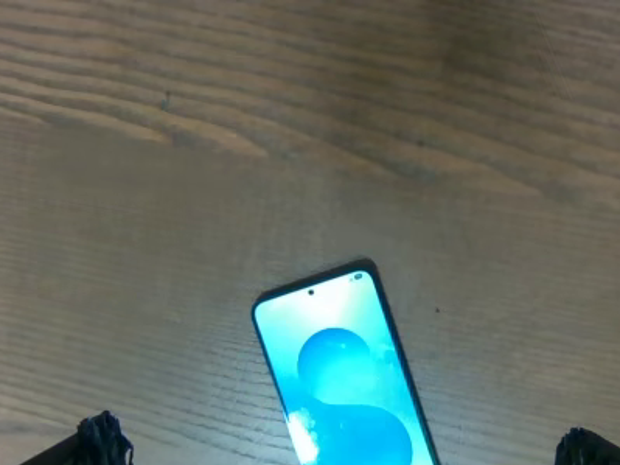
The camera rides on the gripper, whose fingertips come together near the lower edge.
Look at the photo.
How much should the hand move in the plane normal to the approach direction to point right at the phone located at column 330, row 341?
It's 0.005 m to the left and 0.087 m down.
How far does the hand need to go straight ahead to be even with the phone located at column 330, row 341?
0.174 m in the pointing direction.
